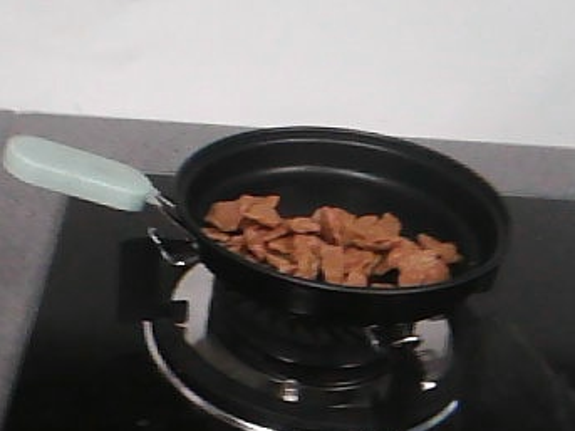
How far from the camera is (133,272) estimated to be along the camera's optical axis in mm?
399

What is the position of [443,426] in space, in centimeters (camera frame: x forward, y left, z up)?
(40.1, -7.5, -10.1)

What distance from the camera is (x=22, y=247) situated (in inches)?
19.48

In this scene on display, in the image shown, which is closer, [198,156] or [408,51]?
[198,156]

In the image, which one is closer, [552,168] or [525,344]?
[525,344]

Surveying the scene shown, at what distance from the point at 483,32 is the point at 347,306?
398mm

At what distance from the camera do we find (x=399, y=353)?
14.48 inches

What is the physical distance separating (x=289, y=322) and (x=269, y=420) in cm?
4.8

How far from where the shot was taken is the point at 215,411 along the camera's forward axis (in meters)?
0.384

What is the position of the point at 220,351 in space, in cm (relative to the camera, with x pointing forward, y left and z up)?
(40.9, 3.4, -6.8)

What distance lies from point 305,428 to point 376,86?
0.378 meters

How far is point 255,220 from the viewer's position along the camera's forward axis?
1.278 ft

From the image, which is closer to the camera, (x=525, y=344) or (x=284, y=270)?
(x=525, y=344)

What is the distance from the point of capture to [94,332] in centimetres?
42.8

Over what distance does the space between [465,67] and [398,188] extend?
252 mm

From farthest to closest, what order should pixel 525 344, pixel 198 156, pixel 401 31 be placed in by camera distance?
pixel 401 31 > pixel 198 156 > pixel 525 344

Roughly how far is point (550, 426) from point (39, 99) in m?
0.626

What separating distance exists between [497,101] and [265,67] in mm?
198

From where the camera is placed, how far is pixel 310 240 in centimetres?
38.4

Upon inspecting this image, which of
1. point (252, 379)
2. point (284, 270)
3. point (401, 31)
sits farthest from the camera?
point (401, 31)

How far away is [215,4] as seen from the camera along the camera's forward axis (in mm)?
634

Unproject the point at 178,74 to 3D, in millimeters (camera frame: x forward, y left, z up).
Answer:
(663, 88, 114)

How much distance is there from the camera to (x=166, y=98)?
26.48 inches
